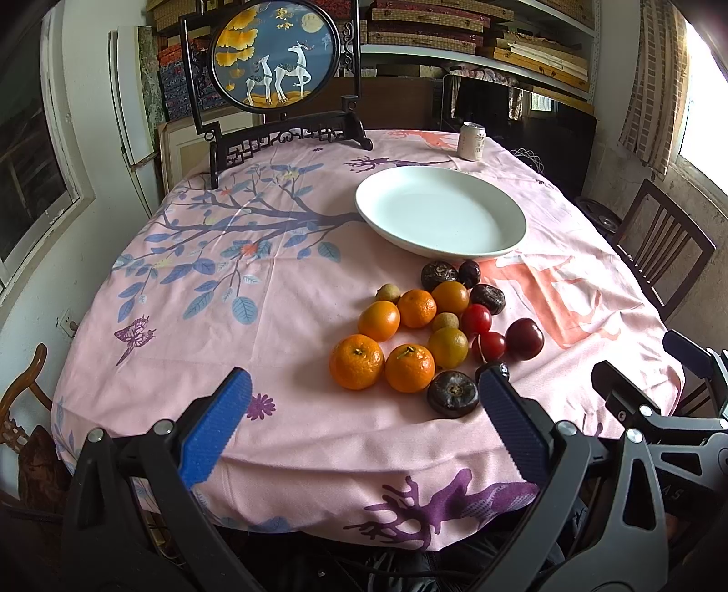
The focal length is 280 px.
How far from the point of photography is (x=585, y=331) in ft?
0.83

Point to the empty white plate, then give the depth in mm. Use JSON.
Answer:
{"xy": [391, 182], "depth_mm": 441}

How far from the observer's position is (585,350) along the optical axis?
8.72 inches

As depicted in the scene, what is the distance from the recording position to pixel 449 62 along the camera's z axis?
1035mm

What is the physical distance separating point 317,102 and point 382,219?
1.10 meters

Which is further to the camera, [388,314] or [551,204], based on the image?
[551,204]

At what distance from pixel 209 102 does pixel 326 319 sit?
1535 millimetres

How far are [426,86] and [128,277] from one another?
1.35 metres

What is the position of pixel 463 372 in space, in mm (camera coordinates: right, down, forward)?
(88, 74, 229)

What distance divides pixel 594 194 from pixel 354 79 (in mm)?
1540

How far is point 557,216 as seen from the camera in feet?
1.38

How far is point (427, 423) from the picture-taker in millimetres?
182

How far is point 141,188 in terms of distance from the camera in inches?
42.44

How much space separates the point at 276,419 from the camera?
0.657ft

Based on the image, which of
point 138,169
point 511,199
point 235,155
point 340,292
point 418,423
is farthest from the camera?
point 138,169

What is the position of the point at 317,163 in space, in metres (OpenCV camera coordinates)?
(-0.098, -0.265, 0.547)

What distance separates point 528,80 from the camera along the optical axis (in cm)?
100.9

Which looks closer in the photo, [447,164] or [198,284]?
[198,284]
